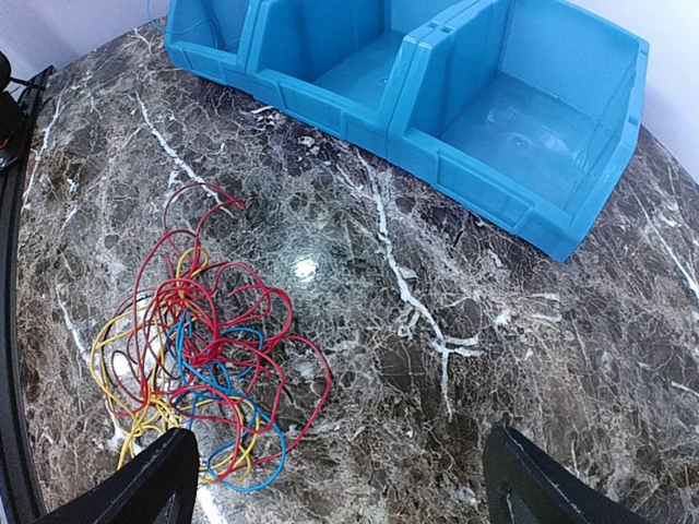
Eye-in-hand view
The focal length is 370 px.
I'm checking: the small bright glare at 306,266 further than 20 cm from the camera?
Yes.

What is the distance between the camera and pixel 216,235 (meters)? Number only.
0.287

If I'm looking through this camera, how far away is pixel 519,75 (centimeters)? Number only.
35.4

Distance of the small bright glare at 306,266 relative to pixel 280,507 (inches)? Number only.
6.5

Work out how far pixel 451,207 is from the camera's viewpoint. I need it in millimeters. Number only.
283

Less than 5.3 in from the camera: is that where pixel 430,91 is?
No.

